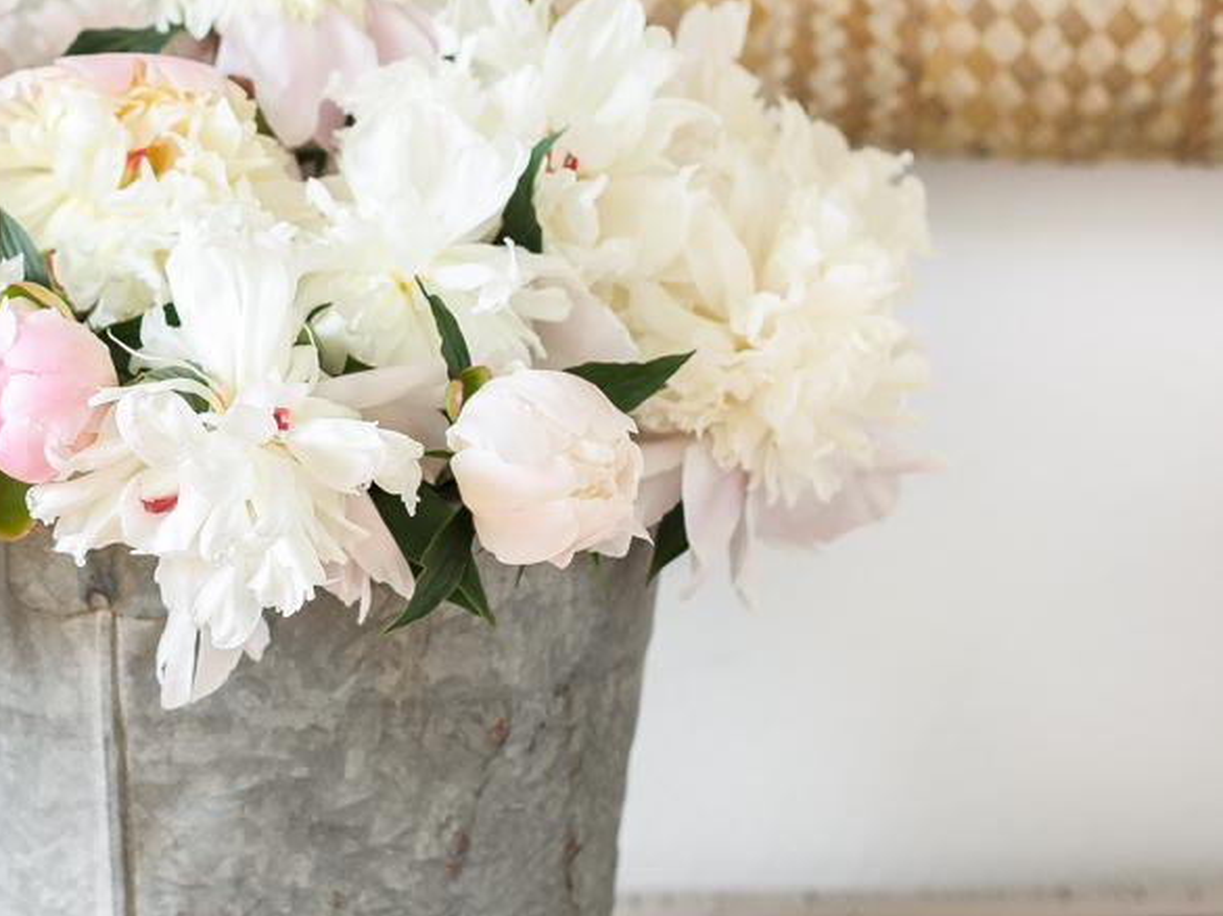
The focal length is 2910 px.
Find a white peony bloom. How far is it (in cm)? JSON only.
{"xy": [778, 289], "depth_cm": 87.3}
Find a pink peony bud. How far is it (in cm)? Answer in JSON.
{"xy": [546, 467], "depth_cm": 79.2}
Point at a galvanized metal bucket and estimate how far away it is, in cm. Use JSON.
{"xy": [226, 910], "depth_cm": 88.3}
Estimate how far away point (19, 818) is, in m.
0.888
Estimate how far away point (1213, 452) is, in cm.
119.8
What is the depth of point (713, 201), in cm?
88.4
